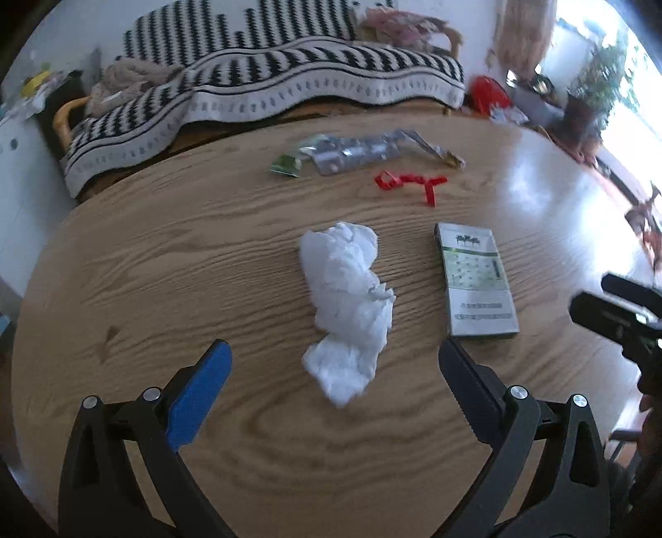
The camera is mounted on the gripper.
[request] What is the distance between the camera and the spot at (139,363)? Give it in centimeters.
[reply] 14.6 cm
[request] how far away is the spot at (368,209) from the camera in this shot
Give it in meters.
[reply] 0.231 m
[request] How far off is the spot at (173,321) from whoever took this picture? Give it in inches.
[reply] 6.6 in
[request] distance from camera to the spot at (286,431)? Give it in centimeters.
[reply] 12.9 cm
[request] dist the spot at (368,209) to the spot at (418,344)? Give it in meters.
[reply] 0.131 m
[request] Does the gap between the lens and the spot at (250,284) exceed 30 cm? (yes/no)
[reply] no
